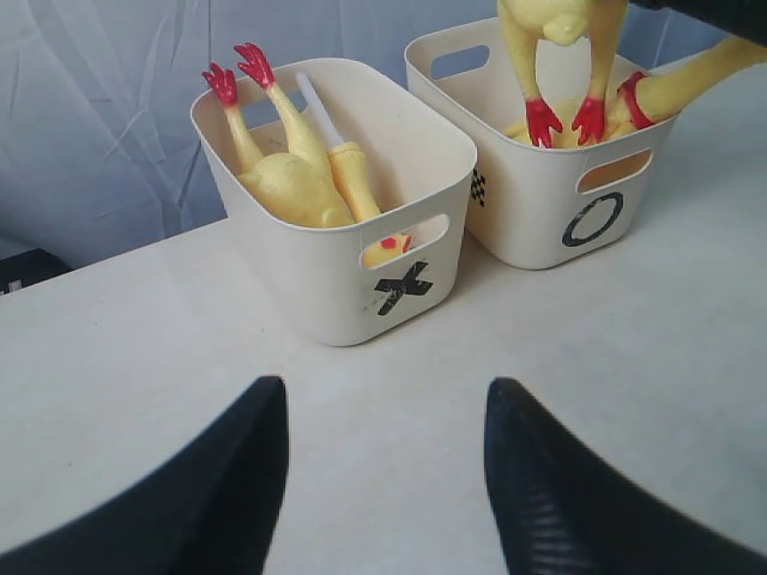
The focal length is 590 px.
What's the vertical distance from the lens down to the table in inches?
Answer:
~16.0 in
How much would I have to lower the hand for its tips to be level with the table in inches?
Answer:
~11.8 in
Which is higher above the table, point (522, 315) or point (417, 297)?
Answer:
point (417, 297)
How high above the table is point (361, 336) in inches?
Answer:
~0.6 in
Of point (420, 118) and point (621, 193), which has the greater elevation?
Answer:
point (420, 118)
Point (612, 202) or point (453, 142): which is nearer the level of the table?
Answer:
point (612, 202)
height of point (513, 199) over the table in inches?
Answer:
~3.5 in
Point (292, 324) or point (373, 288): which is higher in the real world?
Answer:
point (373, 288)
